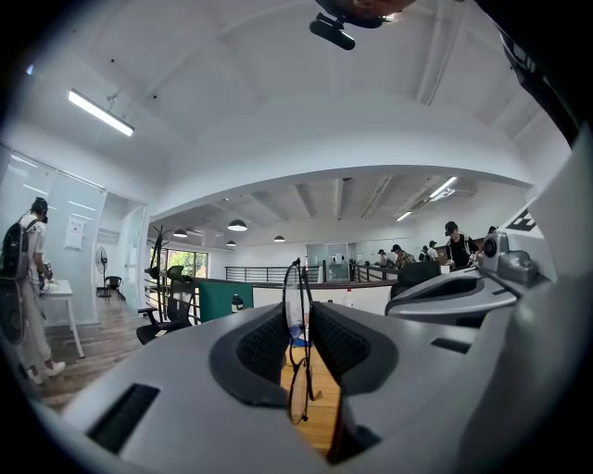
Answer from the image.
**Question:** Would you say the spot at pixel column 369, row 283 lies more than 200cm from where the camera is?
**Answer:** No.

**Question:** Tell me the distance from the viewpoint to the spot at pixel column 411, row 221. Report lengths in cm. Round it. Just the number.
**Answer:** 469

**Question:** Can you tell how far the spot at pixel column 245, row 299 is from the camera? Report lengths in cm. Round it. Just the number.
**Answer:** 128

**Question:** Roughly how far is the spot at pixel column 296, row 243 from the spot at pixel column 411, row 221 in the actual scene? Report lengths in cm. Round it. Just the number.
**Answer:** 494

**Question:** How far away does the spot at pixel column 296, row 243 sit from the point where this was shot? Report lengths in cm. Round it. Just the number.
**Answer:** 588

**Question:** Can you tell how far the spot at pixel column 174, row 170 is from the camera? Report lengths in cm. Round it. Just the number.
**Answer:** 227

